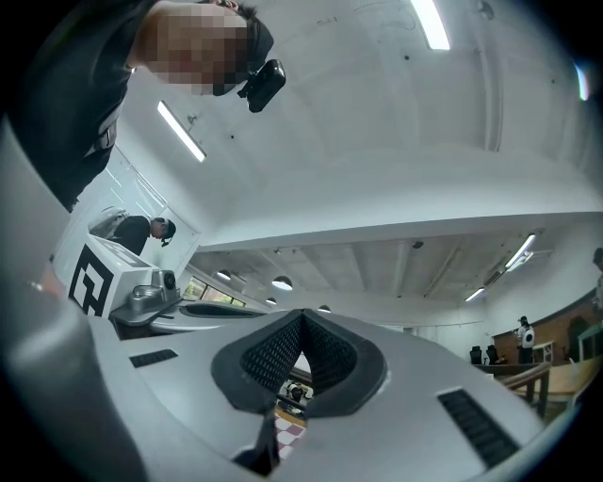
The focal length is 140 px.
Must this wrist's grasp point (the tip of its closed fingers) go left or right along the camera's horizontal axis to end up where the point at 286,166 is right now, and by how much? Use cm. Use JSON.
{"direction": "left", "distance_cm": 36.2}

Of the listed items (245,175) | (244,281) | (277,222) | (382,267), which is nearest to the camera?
(277,222)

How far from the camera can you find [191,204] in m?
2.983

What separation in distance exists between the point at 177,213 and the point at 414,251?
20.376ft

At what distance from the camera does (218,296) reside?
6.838 meters

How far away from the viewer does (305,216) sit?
1893 millimetres

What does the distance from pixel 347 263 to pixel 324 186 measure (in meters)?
3.198

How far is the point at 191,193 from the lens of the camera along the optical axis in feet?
9.734

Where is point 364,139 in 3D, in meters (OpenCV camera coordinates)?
(1.067, -1.761, 2.089)

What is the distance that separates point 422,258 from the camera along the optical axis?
11.423ft

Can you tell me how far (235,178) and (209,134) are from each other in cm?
130.4

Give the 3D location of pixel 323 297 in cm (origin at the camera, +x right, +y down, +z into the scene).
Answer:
(105.1, 308.9, 710.2)

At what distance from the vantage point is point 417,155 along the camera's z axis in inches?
66.25

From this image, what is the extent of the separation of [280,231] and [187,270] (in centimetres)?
643.9

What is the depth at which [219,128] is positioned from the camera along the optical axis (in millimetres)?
2445

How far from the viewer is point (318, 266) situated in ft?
17.614

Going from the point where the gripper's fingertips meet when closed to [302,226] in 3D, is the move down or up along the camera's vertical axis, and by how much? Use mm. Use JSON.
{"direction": "up", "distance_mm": 216}

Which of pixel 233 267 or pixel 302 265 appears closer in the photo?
pixel 302 265

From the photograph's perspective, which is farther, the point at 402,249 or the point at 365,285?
the point at 365,285

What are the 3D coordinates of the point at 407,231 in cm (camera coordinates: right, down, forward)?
(101.7, -8.1, 120.7)

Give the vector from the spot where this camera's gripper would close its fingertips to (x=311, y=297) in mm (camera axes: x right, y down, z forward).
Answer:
(427, 3133, 7247)

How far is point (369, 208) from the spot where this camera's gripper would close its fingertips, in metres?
1.595

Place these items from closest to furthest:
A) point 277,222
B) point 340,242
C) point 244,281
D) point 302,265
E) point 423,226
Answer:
point 423,226 → point 340,242 → point 277,222 → point 302,265 → point 244,281

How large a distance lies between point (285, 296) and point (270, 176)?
22.301 ft

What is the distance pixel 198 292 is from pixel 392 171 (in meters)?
8.791

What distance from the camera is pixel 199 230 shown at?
314.0 centimetres
